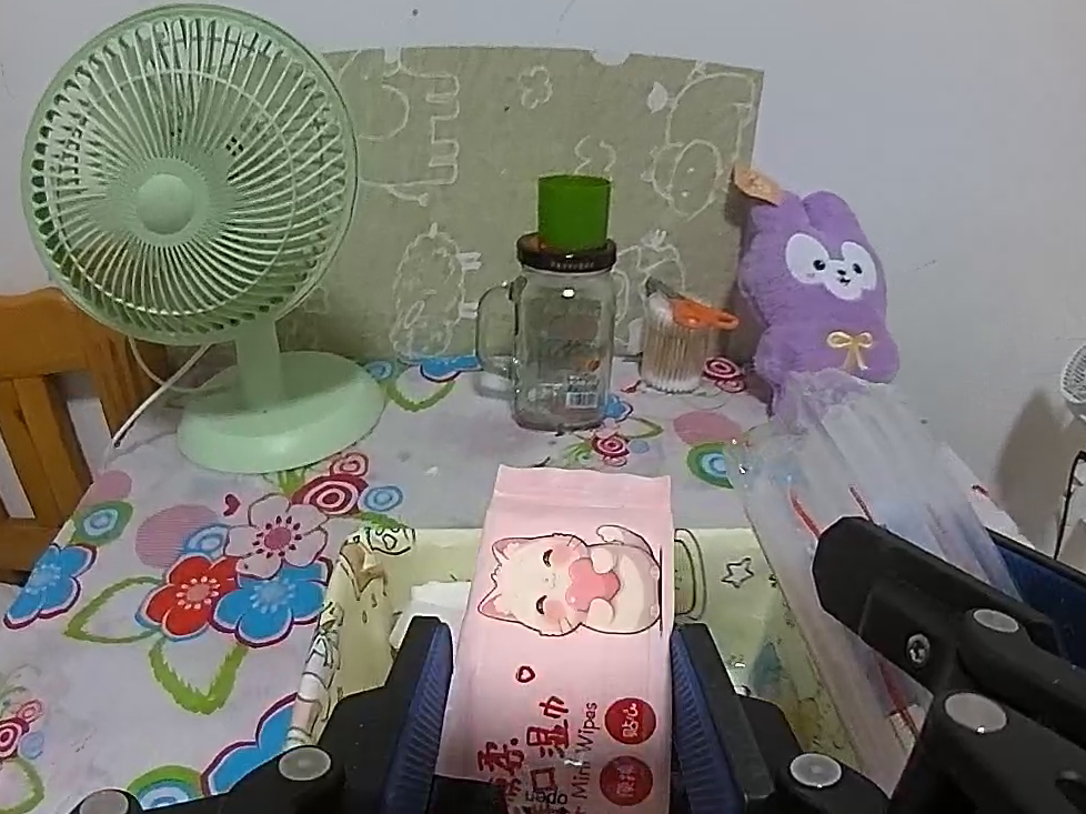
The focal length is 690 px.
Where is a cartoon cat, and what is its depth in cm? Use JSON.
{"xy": [555, 584], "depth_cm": 12.8}
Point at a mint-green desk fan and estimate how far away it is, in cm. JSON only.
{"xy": [191, 148], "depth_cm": 30.2}
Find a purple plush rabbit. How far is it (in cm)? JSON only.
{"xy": [808, 273], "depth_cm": 52.4}
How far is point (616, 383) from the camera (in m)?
0.596
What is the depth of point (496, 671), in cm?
11.5
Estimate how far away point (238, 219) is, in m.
0.335
